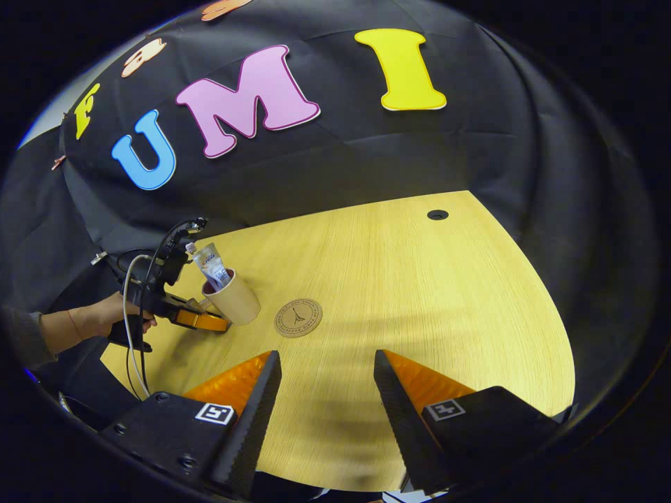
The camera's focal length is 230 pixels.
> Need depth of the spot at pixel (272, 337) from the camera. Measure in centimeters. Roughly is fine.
33 centimeters.
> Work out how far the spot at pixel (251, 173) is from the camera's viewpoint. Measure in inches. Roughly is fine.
25 inches.
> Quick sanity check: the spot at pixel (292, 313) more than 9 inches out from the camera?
Yep.
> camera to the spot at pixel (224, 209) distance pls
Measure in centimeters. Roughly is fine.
74 centimeters.
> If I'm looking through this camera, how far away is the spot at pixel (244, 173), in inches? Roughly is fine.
25 inches.
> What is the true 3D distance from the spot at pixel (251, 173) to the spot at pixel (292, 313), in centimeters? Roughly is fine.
51 centimeters.
